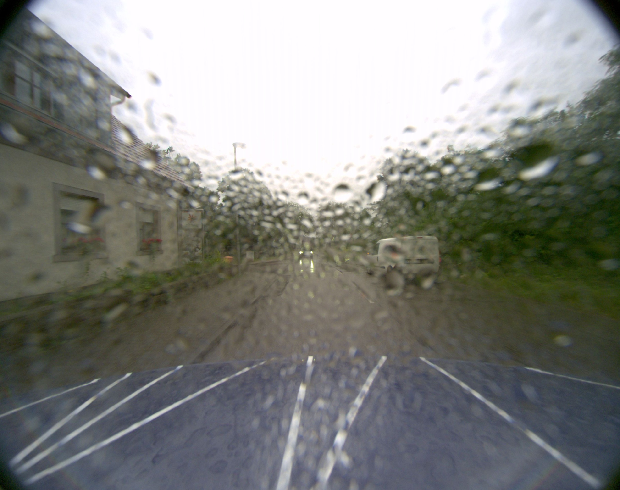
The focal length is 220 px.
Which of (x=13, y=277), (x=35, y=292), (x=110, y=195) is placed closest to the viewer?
(x=13, y=277)

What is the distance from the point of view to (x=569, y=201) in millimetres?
7062

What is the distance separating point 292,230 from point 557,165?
34.6 meters

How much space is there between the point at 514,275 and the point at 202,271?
10660 mm

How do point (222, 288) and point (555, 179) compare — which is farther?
point (222, 288)

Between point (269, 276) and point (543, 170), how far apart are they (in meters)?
11.1

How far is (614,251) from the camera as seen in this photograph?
5.07m

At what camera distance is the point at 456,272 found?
8.89 metres

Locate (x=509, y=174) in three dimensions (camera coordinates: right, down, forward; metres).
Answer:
(6.34, -2.33, 6.95)

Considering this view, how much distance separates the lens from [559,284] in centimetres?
504

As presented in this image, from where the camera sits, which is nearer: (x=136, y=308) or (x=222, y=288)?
(x=136, y=308)

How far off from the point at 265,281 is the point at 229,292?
2567mm

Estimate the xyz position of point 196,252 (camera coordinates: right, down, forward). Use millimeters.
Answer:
(-4774, 192, 9041)

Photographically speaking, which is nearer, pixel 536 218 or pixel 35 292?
pixel 35 292

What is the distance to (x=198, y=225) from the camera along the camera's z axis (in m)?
9.02

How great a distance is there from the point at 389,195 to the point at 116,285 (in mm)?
24720

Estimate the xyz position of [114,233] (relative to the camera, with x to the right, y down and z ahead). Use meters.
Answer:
(-6.00, -0.44, 6.65)

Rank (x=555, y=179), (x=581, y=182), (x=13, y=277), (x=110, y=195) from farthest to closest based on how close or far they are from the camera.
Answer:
(x=110, y=195), (x=555, y=179), (x=581, y=182), (x=13, y=277)

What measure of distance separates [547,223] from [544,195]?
2.97 feet

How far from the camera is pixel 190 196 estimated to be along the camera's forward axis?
402 inches

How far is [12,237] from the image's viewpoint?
14.4 ft

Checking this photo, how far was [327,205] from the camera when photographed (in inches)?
2323

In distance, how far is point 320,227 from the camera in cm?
6059
